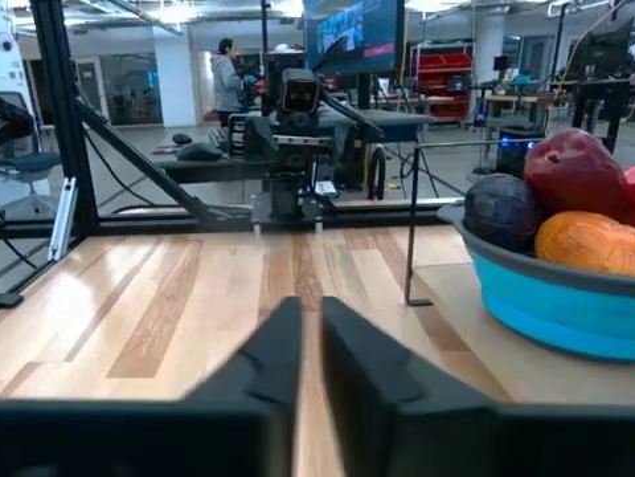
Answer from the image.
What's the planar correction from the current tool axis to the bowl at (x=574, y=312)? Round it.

Right by 19 cm; down by 9 cm.

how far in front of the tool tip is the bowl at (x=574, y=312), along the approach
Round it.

Approx. 16 cm.

